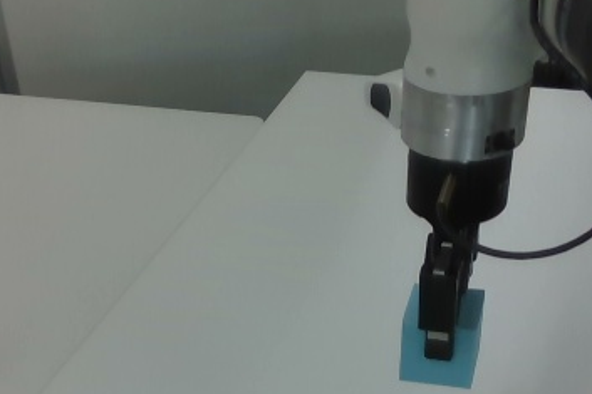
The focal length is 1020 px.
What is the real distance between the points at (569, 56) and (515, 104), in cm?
5.1
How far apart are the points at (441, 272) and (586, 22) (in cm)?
20.0
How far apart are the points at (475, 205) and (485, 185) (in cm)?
1.6
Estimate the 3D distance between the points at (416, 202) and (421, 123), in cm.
6.7
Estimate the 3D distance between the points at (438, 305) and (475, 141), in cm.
12.5
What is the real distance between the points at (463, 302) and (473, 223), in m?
0.127
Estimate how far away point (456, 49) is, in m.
0.666
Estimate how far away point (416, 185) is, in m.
0.747
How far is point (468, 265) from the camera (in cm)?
77.5
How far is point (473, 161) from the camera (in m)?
0.721
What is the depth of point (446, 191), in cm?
73.1
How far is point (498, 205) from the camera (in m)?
0.746
